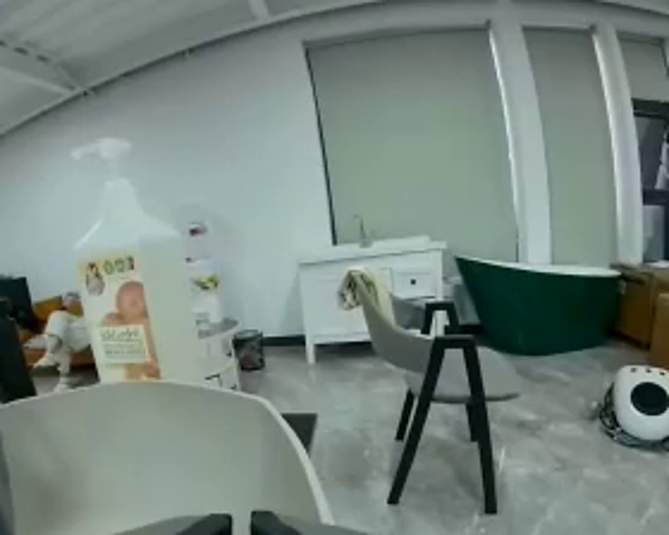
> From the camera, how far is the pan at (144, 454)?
approx. 22.4 cm
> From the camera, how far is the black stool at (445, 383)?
approx. 108.6 cm
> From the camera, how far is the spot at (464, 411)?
approx. 171.9 cm
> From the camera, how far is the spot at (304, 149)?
approx. 290.0 cm
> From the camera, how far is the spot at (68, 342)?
approx. 216.0 cm
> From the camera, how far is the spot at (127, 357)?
approx. 27.8 cm
